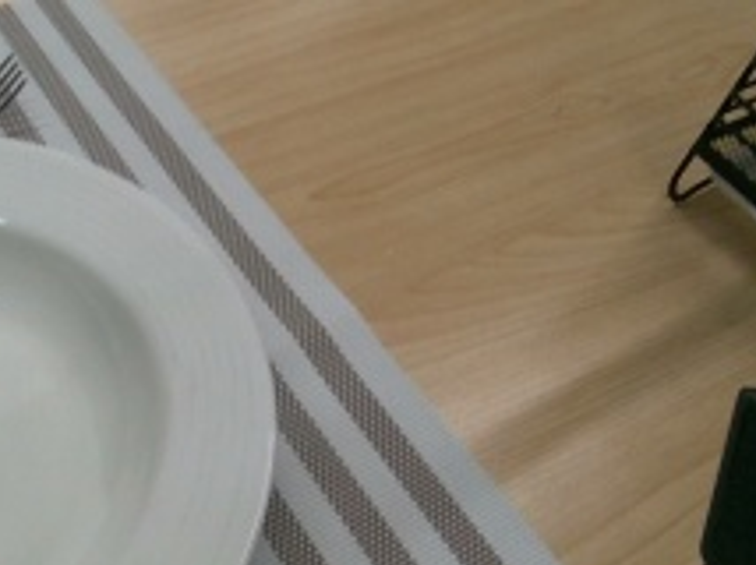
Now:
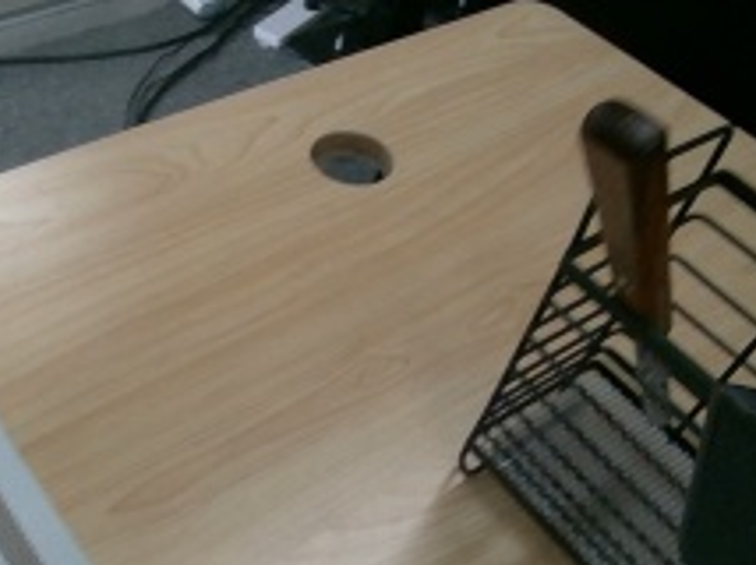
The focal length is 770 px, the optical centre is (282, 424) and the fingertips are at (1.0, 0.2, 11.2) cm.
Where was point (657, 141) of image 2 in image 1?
out of view
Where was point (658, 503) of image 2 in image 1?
out of view
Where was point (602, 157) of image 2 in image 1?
out of view
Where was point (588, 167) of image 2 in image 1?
out of view
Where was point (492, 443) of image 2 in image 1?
[711, 163]
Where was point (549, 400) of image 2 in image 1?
out of view
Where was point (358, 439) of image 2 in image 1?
[561, 161]
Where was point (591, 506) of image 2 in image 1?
out of view
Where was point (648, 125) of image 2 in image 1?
out of view
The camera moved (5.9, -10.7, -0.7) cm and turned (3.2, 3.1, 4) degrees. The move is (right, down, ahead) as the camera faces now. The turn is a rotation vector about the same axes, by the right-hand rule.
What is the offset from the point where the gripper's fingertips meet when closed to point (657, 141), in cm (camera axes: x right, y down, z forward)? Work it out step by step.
Match in image 1: out of view, so can't triangulate
Depth by eye ≈ 14.8 cm
Right of the camera = (x - centre x) × depth / focal length = (657 - 282) × 14.8 / 770 = 7.2 cm
Down from the camera = (y - centre y) × depth / focal length = (141 - 424) × 14.8 / 770 = -5.4 cm
From the fingertips = (right, down, depth) - fingertips = (7.2, -5.4, 14.8) - (1.0, 0.2, 11.2) = (6.2, -5.6, 3.6) cm
Between the fingers? no
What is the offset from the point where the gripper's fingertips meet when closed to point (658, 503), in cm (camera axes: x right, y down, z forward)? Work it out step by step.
Match in image 1: out of view, so can't triangulate
Depth by eye ≈ 31.7 cm
Right of the camera = (x - centre x) × depth / focal length = (658 - 282) × 31.7 / 770 = 15.5 cm
Down from the camera = (y - centre y) × depth / focal length = (503 - 424) × 31.7 / 770 = 3.3 cm
From the fingertips = (right, down, depth) - fingertips = (15.5, 3.3, 31.7) - (1.0, 0.2, 11.2) = (14.5, 3.1, 20.5) cm
Between the fingers? no
